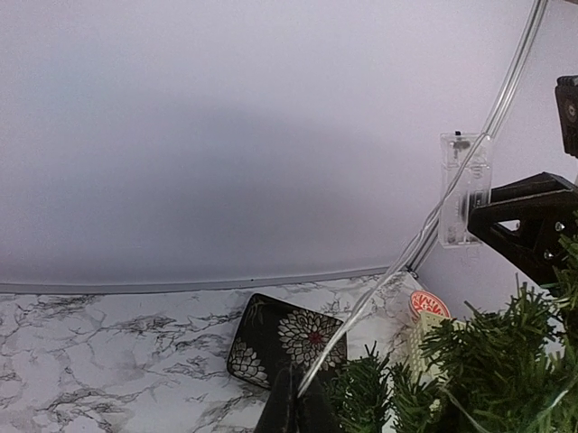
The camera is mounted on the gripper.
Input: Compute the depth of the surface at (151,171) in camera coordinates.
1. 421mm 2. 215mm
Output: 1.
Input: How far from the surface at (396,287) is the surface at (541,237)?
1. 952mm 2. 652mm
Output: 2.
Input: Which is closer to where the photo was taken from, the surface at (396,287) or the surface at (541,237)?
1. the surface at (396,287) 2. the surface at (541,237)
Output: 2.
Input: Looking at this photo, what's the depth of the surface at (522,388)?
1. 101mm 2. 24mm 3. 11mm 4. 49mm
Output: 1.
